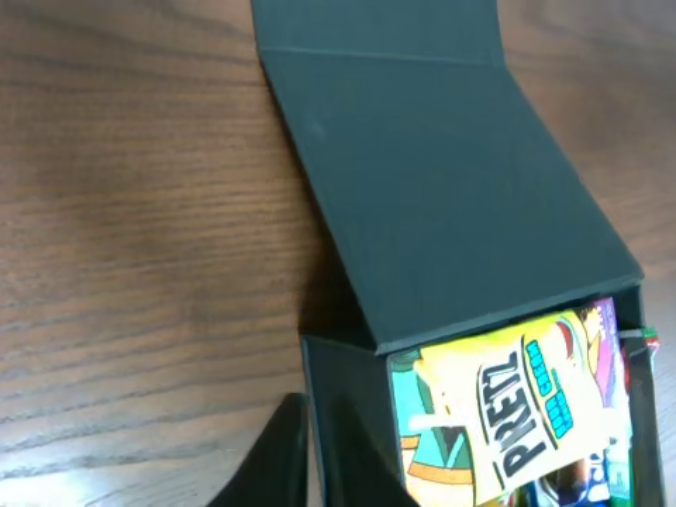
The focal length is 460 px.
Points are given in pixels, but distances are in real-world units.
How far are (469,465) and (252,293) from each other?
0.449 ft

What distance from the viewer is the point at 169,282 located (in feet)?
0.755

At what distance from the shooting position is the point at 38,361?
200mm

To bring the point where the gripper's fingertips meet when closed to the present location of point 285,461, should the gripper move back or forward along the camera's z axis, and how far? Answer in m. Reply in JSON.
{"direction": "back", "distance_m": 0.030}

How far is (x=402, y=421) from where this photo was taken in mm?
199

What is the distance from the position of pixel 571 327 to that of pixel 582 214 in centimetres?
8.4

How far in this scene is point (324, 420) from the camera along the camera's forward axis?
0.846ft

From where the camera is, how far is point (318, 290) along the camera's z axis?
0.890 ft

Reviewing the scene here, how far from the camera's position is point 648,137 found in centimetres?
45.0

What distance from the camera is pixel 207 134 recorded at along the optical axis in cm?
24.3

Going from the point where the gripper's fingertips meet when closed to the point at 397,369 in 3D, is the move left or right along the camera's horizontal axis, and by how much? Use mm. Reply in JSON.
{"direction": "right", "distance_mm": 32}

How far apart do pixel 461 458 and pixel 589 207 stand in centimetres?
18.3

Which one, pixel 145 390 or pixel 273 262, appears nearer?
pixel 145 390

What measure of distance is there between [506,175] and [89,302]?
0.241 metres

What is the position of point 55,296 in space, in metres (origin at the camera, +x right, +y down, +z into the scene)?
(-0.131, 0.020, 0.205)

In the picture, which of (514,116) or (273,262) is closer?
(273,262)

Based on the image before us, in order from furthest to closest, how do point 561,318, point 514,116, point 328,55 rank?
1. point 514,116
2. point 328,55
3. point 561,318

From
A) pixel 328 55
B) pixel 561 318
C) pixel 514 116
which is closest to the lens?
pixel 561 318

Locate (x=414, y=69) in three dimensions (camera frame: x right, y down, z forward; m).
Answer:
(0.050, -0.120, 0.302)

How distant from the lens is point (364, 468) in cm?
6.3

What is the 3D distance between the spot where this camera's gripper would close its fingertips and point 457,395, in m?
0.133

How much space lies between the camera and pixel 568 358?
0.241 metres

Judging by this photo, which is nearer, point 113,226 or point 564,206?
point 113,226

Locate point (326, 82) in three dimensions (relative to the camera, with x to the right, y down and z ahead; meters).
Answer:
(-0.007, -0.099, 0.264)

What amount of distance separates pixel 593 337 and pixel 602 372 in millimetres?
20

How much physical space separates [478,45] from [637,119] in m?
0.206

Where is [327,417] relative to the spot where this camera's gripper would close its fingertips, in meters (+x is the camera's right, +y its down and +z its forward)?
(0.000, 0.058, 0.160)
